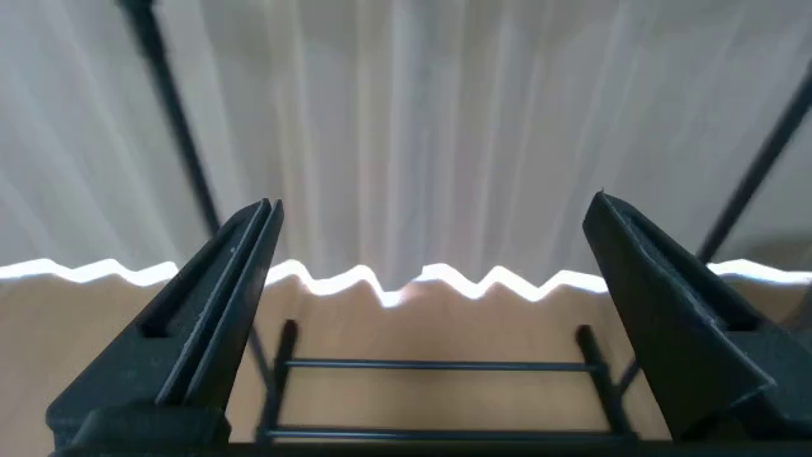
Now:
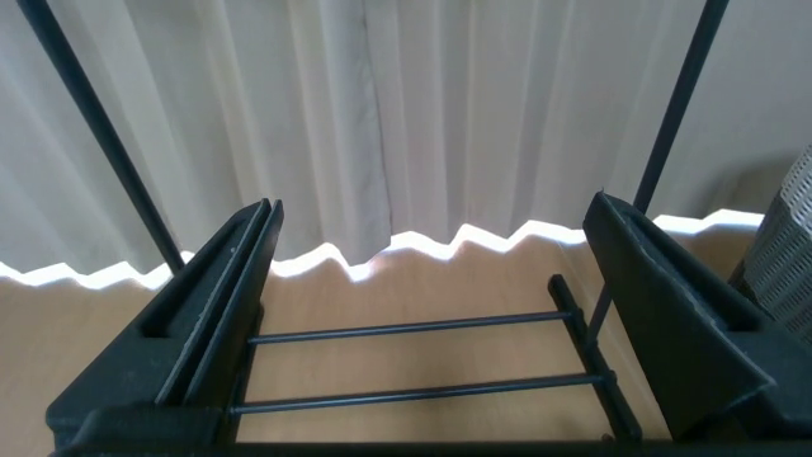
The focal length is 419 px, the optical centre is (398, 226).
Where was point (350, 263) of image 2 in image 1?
[384, 289]
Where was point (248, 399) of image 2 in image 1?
[281, 422]
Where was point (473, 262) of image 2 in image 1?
[502, 304]
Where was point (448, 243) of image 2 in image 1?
[478, 281]
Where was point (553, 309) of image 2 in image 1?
[580, 360]
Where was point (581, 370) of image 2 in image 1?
[604, 427]
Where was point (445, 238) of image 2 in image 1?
[476, 276]
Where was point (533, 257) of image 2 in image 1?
[563, 306]
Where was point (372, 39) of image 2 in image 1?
[436, 89]
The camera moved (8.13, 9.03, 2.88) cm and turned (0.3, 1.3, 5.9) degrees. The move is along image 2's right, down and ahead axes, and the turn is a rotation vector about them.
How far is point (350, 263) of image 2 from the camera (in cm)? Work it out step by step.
In image 1: (384, 289)
Lens distortion: small
With the camera's turn undone = (384, 289) rotated by (-0.3, -1.3, -5.9) degrees = (381, 293)
Parallax in x = 381 - 350 = 31 px
Pixels from centre = 381 - 398 = -17 px
Depth = (focal length * move right - pixels from centre * move ahead) / parallax = (419 * 8.13 - (-17) * 2.88) / 31 = (3406.47 - (-48.96)) / 31 = 3455.43 / 31 = 111.5 cm
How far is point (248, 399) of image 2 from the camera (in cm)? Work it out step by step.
In image 1: (281, 422)
Lens distortion: small
With the camera's turn undone = (281, 422) rotated by (-0.3, -1.3, -5.9) degrees = (292, 437)
Parallax in x = 292 - 248 = 44 px
Pixels from centre = 292 - 398 = -106 px
Depth = (focal length * move right - pixels from centre * move ahead) / parallax = (419 * 8.13 - (-106) * 2.88) / 44 = (3406.47 - (-305.28)) / 44 = 3711.75 / 44 = 84.4 cm
